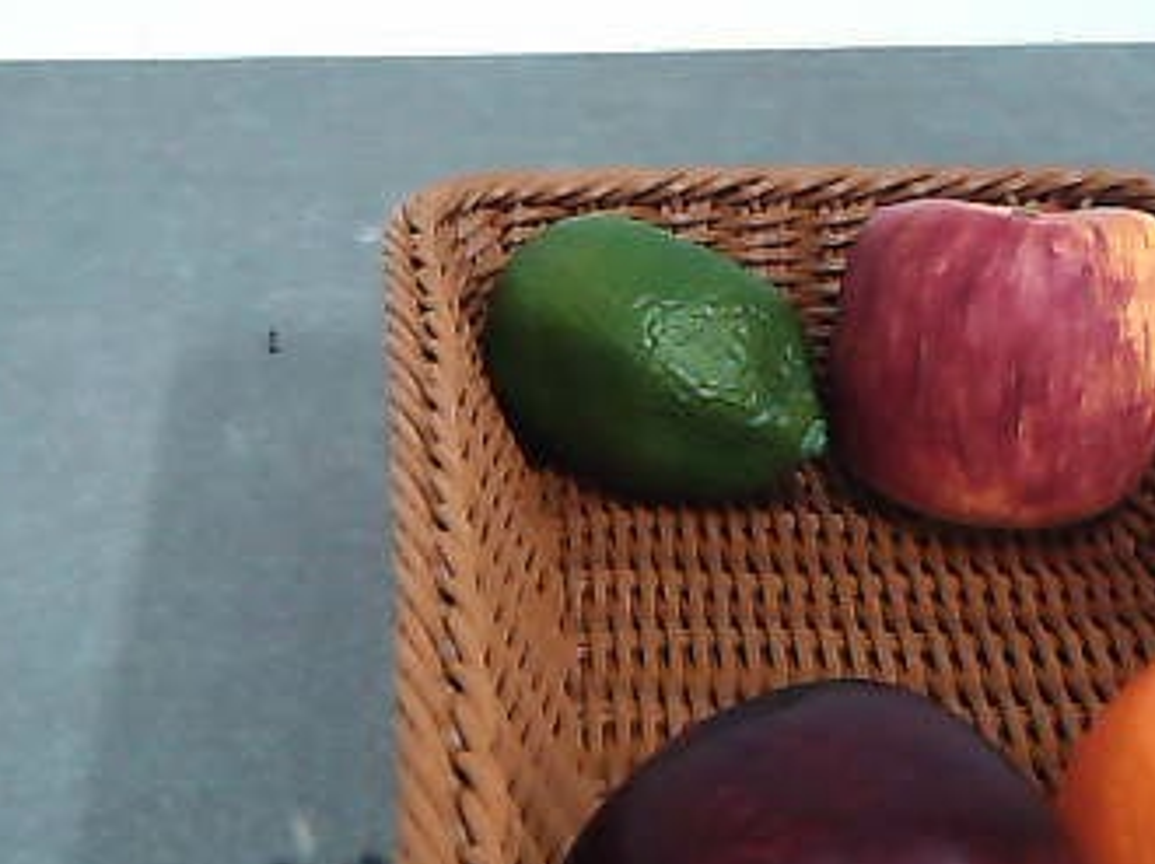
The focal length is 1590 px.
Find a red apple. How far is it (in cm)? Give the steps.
Position in the image: (1009, 337)
Edges: (1003, 526), (1017, 208)
Size in pixels = √((1017 − 1003)² + (526 − 208)²) = 318 px
Actual size ≈ 6.5 cm
Distance from the camera = focal length × actual size ÷ size in pixels = 1590 × 6.5 ÷ 318 = 32.5 cm
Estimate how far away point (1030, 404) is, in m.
0.320
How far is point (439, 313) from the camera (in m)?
0.337
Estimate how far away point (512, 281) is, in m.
0.369
